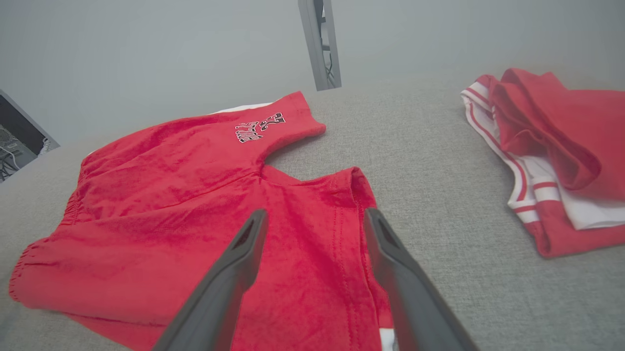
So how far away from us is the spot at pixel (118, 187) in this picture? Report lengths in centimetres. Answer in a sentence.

From the viewpoint of this photo, the spot at pixel (118, 187) is 24 centimetres away.

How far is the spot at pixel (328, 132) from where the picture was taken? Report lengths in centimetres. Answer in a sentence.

The camera sees the spot at pixel (328, 132) at a depth of 27 centimetres.

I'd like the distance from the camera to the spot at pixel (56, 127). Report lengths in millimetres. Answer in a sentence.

The z-distance from the camera to the spot at pixel (56, 127) is 789 millimetres.

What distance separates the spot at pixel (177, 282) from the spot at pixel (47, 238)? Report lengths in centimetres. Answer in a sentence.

The estimated distance from the spot at pixel (47, 238) to the spot at pixel (177, 282) is 16 centimetres.

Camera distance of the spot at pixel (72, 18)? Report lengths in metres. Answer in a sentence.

Relative to the camera, the spot at pixel (72, 18) sits at a depth of 0.56 metres.

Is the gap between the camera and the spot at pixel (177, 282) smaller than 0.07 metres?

no

